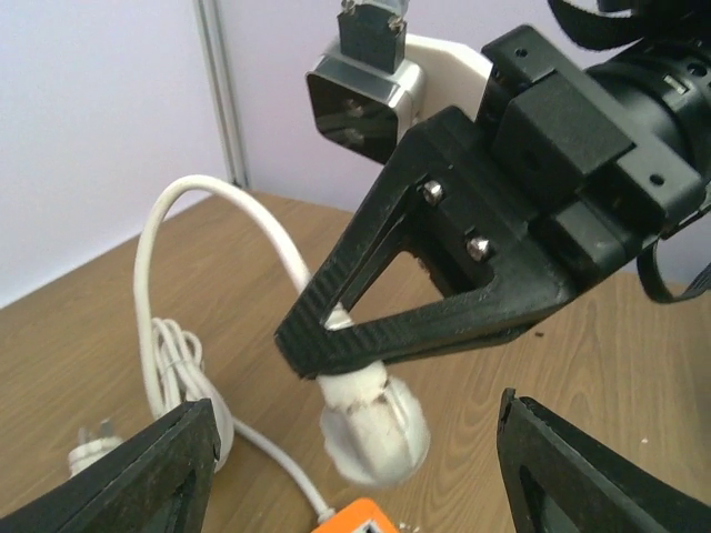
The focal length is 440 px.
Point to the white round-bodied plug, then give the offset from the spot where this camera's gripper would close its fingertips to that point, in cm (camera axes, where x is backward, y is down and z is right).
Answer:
(370,425), offset (-2.7, 0.9, 0.4)

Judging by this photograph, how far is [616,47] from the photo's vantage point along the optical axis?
15.6 cm

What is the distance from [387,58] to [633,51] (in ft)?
0.273

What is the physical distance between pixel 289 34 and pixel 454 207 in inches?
23.30

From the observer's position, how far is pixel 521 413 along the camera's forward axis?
0.082 metres

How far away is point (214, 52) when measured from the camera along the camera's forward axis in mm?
667

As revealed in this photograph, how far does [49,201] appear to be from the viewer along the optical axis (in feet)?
1.720

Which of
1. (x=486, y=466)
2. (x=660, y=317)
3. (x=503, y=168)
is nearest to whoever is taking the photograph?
(x=503, y=168)

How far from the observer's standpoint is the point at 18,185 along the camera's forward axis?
0.490 meters

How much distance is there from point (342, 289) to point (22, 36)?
0.542 m

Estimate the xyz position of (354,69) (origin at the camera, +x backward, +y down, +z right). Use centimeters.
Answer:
(-16.0, -7.4, 0.0)

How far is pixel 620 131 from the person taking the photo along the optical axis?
3.95 inches

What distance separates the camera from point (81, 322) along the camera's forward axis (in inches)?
18.00

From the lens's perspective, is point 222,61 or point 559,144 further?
point 222,61

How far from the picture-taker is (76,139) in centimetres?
53.3

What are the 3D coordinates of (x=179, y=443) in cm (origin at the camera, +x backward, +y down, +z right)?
(-7.6, 3.0, -3.1)

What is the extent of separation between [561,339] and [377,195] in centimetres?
35.5

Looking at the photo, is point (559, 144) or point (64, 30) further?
point (64, 30)
